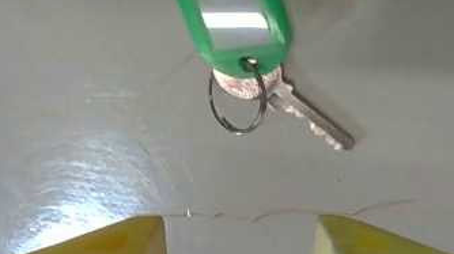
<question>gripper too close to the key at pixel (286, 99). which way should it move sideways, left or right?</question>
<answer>left</answer>
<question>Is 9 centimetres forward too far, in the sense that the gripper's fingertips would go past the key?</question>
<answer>Yep.</answer>
